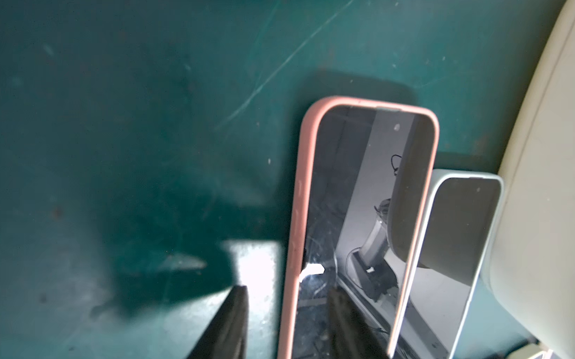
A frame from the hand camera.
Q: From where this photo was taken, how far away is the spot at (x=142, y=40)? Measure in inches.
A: 2.6 in
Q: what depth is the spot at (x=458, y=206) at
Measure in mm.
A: 144 mm
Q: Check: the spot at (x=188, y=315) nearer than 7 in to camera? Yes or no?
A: yes
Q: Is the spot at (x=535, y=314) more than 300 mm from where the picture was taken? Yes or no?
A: no
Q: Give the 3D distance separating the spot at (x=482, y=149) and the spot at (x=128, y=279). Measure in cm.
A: 20.0 cm
